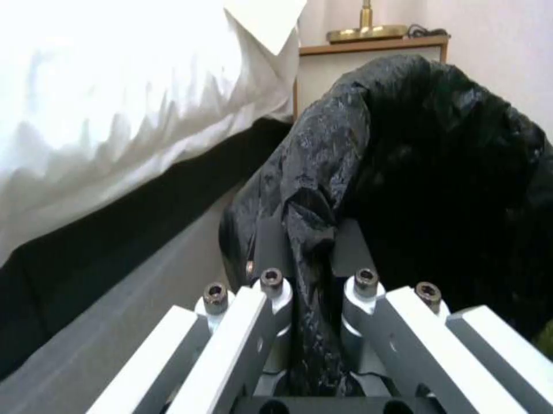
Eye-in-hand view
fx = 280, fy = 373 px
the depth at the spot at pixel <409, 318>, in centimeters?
Around 7 centimeters.
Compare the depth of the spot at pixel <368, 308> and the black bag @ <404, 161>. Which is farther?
The black bag @ <404, 161>.
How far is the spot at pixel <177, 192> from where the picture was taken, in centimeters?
Around 52 centimeters.
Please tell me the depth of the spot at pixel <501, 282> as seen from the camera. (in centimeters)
Around 21 centimeters.
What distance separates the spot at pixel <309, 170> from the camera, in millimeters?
Around 117 millimeters.
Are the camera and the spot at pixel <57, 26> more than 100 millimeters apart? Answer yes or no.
Yes.
